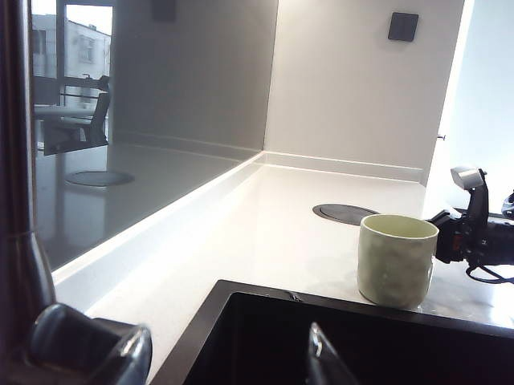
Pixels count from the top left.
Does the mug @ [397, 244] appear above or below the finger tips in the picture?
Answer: The mug @ [397, 244] appears above the finger tips in the picture.
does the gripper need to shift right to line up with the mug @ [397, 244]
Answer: yes
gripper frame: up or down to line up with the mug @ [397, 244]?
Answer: Shift down.
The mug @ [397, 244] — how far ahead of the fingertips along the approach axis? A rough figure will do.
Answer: 28 centimetres ahead.
